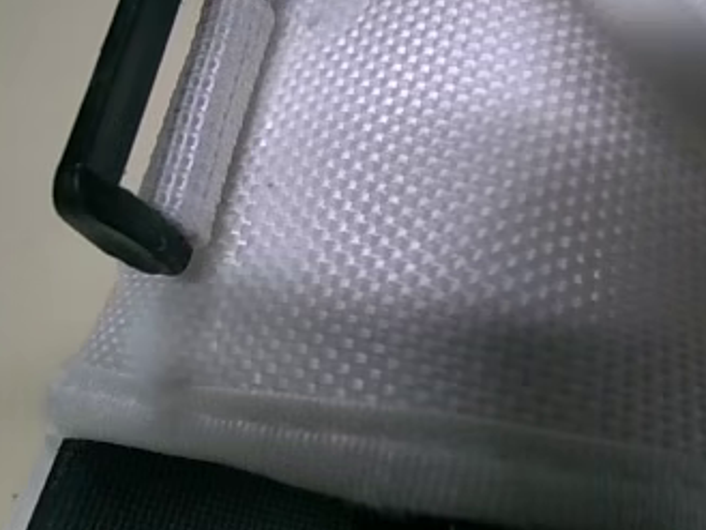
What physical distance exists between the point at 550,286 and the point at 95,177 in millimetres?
36

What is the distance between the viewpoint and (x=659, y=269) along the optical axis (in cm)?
6.6

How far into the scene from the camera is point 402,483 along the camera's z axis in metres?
0.067

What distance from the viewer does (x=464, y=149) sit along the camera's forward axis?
0.230 ft

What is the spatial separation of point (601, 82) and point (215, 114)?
0.113 feet

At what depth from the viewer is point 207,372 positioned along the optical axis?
0.074 m

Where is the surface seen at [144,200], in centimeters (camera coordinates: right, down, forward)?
(-1.7, -0.6, 7.4)

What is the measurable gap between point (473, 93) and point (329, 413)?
0.029 metres

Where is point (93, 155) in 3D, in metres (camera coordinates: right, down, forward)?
(-0.019, -0.008, 0.066)

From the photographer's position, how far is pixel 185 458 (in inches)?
2.97

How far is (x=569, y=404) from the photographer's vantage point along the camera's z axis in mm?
64

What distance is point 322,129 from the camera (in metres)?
0.075

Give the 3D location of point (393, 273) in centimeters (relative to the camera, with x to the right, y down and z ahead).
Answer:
(0.3, 0.1, 6.9)

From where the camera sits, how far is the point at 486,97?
7.1 centimetres

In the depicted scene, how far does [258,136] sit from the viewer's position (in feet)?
0.259

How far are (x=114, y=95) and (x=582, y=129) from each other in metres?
0.038

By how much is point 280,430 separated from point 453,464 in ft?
0.048
